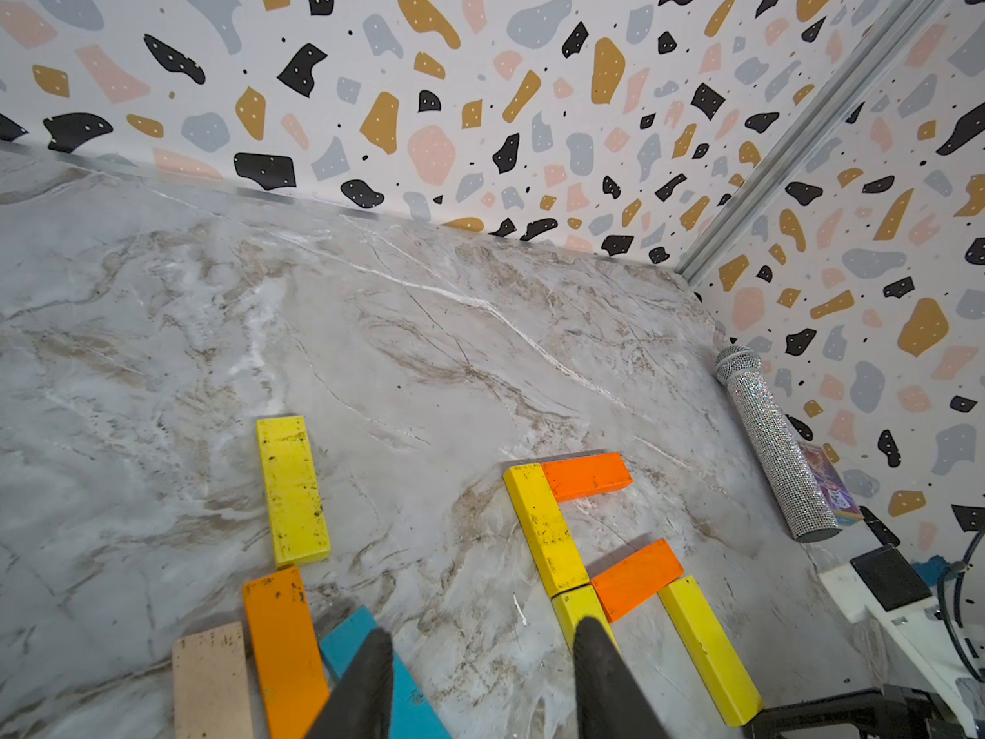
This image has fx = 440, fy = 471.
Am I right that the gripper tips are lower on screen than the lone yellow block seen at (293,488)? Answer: Yes
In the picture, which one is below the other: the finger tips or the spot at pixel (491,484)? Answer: The finger tips
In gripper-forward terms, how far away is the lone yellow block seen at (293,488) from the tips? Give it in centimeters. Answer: Roughly 15 cm
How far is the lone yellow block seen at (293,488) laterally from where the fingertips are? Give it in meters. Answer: 0.11 m to the left
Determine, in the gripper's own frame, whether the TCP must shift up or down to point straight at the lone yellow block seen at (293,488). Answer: Down
